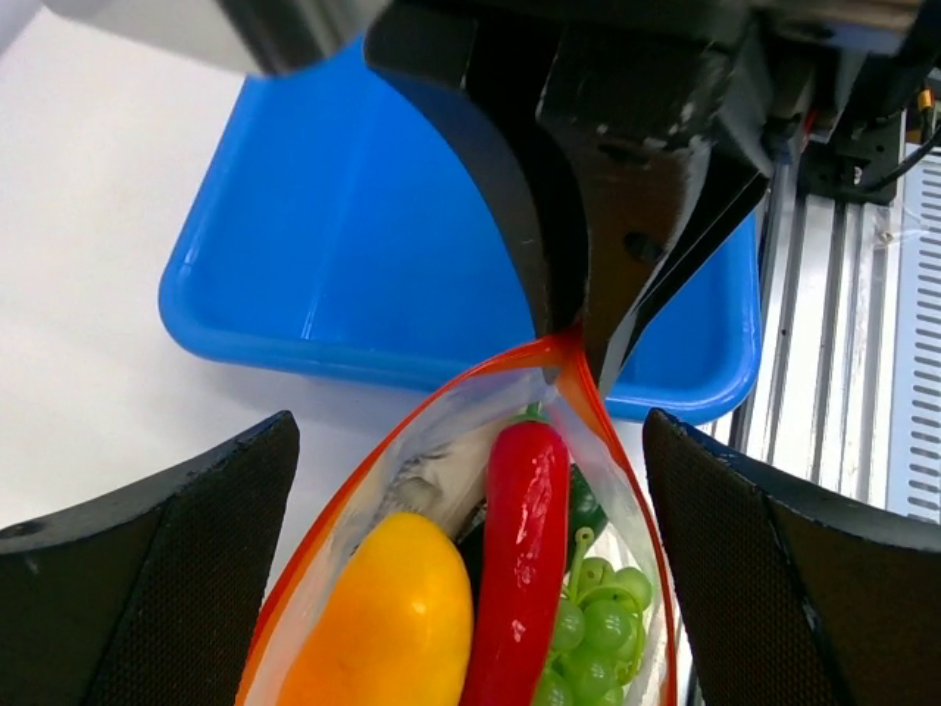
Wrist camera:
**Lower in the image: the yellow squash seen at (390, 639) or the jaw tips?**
The yellow squash seen at (390, 639) is lower in the image.

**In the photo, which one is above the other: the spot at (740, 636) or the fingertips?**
The fingertips appear above the spot at (740, 636) in the photo.

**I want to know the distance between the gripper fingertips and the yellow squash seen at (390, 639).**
8.4cm in a straight line.

